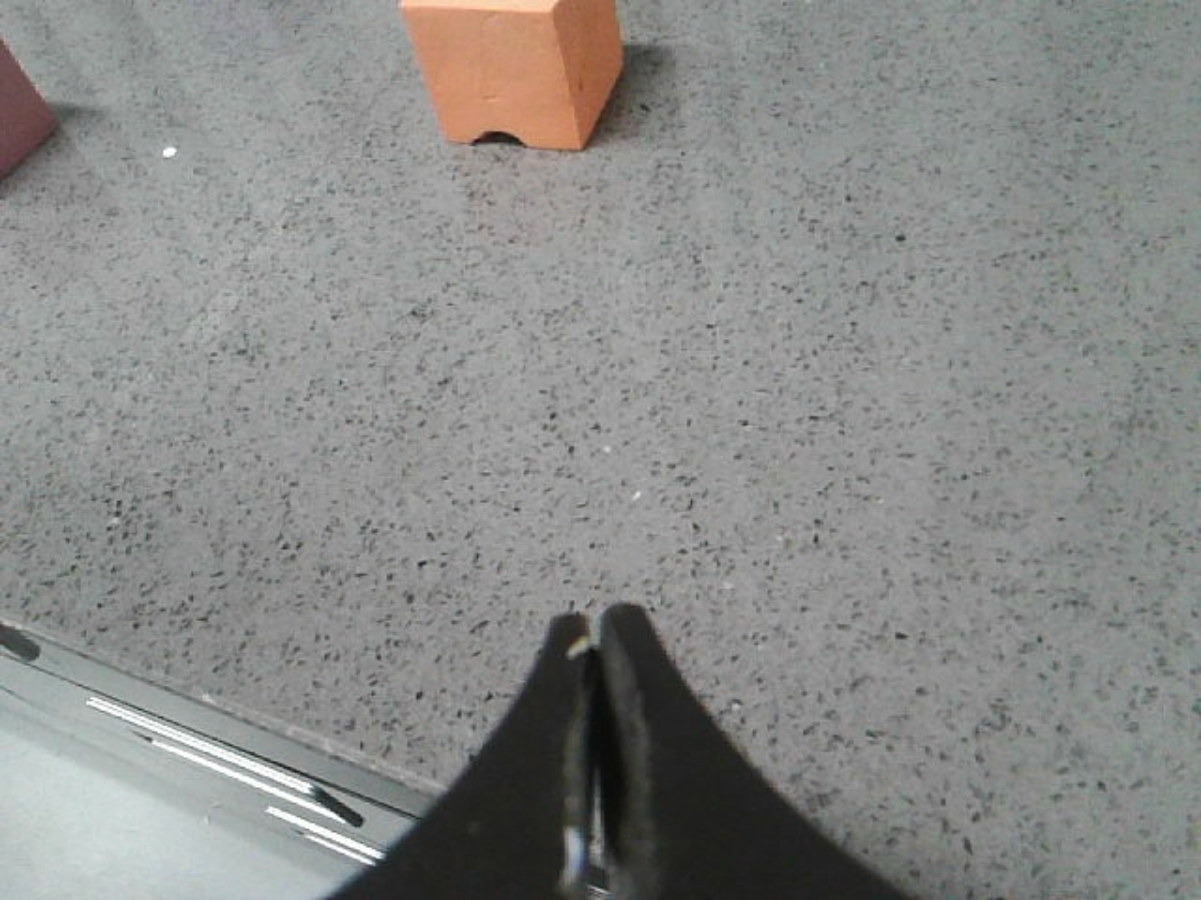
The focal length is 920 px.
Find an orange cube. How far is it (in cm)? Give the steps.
Pixel: (528, 70)
Opposite edges: (425, 75), (618, 75)
Apparent size = 618 - 425 = 193 px
Physical size ≈ 8.0 cm
Depth = focal length * physical size / apparent size = 920 * 8.0 / 193 = 38.1 cm
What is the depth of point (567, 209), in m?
0.352
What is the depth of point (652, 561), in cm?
25.6
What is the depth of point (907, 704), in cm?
22.3
